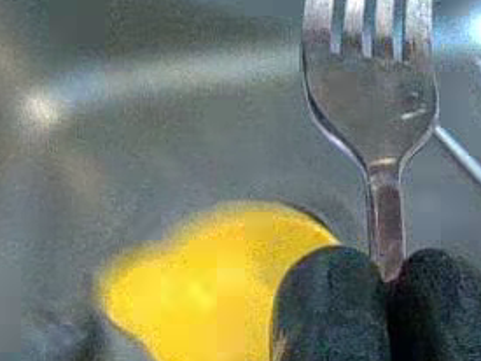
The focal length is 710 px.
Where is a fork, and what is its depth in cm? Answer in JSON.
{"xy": [369, 77], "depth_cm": 13.2}
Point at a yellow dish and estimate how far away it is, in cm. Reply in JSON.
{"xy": [191, 293], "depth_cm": 35.7}
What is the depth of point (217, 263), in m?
0.365
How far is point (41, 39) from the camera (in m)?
0.431
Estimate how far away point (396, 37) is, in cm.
13.4
